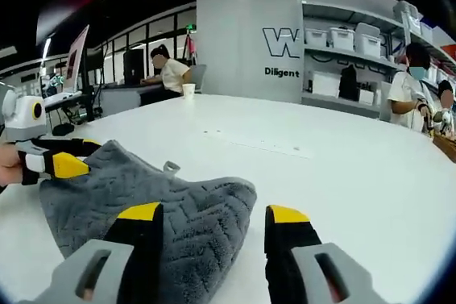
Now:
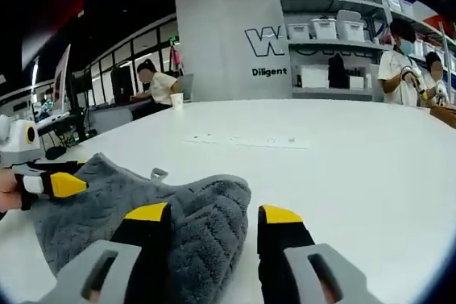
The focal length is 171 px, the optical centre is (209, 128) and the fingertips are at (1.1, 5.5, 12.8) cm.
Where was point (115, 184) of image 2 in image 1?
[129, 173]
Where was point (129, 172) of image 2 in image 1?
[142, 162]
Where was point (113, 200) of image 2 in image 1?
[127, 189]
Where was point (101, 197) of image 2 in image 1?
[114, 185]
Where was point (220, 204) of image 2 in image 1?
[230, 204]
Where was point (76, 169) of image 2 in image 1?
[88, 153]
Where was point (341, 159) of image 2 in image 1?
[341, 173]
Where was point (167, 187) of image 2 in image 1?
[180, 182]
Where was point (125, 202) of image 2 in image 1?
[140, 193]
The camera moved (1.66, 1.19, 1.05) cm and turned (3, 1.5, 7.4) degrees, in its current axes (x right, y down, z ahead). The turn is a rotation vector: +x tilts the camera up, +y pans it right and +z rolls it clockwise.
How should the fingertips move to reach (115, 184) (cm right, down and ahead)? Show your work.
Same point in image 1: (129, 173)
Lens distortion: too large to triangulate
Estimated depth: about 17.1 cm
Right of the camera: about -11.0 cm
Down from the camera: about 6.5 cm
From the fingertips = (right, down, depth) - fingertips = (-11.0, 6.5, 17.1) - (1.1, 5.5, 12.8) = (-12.1, 1.0, 4.3) cm
Would closing now pinch that exact spot? no
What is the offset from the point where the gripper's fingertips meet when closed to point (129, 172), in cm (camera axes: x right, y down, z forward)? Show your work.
Same point in image 1: (142, 162)
Lens distortion: too large to triangulate
Estimated depth: about 21.9 cm
Right of the camera: about -11.4 cm
Down from the camera: about 6.2 cm
From the fingertips = (right, down, depth) - fingertips = (-11.4, 6.2, 21.9) - (1.1, 5.5, 12.8) = (-12.5, 0.7, 9.1) cm
Would closing now pinch that exact spot? no
